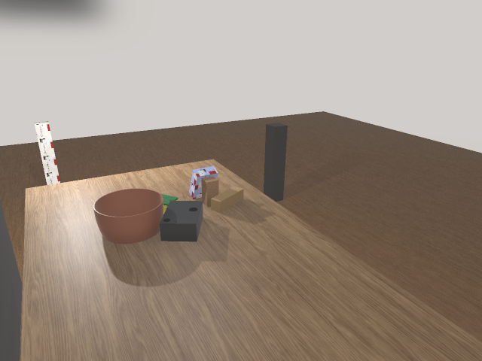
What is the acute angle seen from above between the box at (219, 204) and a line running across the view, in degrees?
~55°
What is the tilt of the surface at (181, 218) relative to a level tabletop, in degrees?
~0°
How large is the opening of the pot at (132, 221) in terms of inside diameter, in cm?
~18.9 centimetres
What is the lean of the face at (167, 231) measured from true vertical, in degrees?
~0°
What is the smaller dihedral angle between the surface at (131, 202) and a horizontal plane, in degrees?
~83°
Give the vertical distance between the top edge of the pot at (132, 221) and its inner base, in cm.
~8.7 centimetres
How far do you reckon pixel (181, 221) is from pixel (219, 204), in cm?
~19.4 centimetres
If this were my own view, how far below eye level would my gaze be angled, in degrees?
~22°
